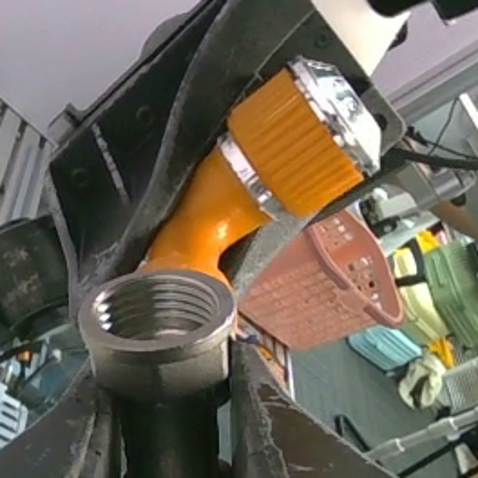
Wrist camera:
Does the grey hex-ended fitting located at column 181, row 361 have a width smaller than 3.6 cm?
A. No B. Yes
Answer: B. Yes
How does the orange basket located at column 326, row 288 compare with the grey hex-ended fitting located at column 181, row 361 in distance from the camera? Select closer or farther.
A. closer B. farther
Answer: B. farther
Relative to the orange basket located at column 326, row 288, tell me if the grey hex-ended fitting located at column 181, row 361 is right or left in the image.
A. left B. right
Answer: A. left
